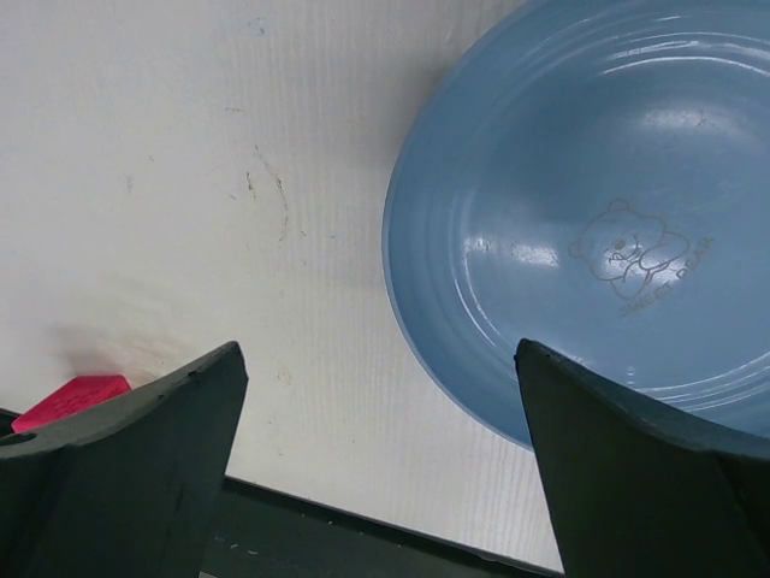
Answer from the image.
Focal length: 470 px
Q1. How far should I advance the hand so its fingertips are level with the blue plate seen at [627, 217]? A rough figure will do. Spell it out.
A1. Fifty-seven millimetres

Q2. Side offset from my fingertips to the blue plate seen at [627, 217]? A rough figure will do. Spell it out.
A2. Right ninety-five millimetres

